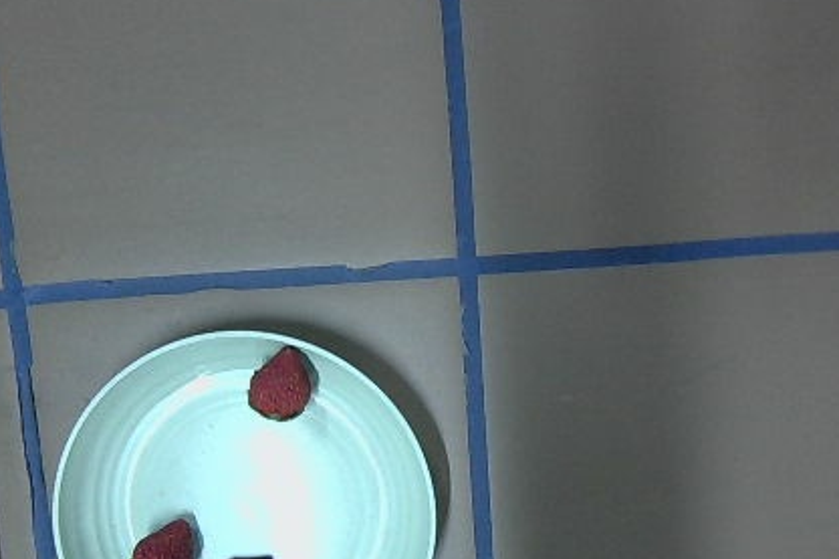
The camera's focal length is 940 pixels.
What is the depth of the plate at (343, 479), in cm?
48.1
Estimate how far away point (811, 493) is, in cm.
51.5
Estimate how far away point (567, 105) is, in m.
0.484
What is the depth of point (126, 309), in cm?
49.5
